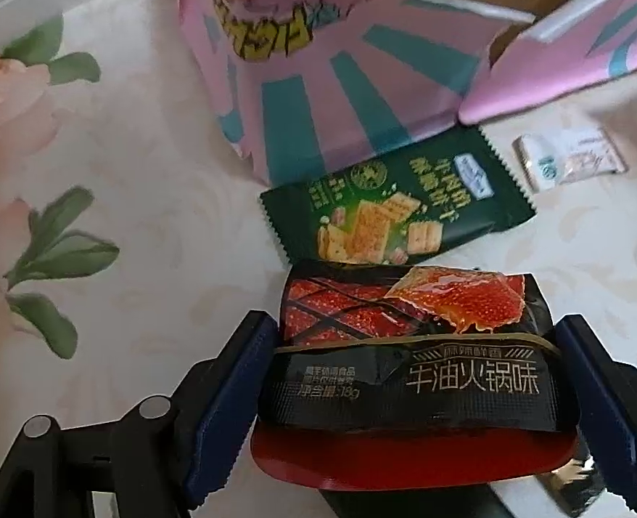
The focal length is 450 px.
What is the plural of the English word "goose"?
Geese
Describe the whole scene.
A gripper with two jaws holds a black and red food packet with Chinese writing on it. Behind it, on a pale surface with a floral pattern, are a dark green packet picturing crackers, a small whitish packet and a large pink and teal bag. Parts of other dark items show near the bottom edge.
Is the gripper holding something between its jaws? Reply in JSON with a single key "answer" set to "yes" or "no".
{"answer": "yes"}
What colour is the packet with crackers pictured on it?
The packet is dark green.
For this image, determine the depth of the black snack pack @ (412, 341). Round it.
4 inches.
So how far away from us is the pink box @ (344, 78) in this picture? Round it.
5 inches.
